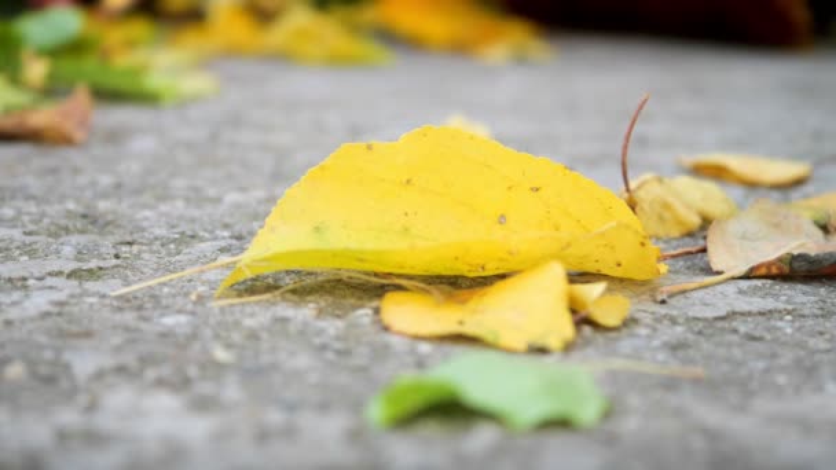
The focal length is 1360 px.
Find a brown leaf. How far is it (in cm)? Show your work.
Pixel: (759, 237)
Edge pixels: (708, 248), (814, 224)
Size in pixels = sqrt((814 - 708)^2 + (248 - 224)^2) = 109 px
Real size: about 1.8 cm
Depth = focal length * real size / size in pixels = 1360 * 1.8 / 109 = 22.5 cm
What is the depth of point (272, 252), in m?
0.191
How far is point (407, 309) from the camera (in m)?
0.193
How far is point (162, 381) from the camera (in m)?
0.175
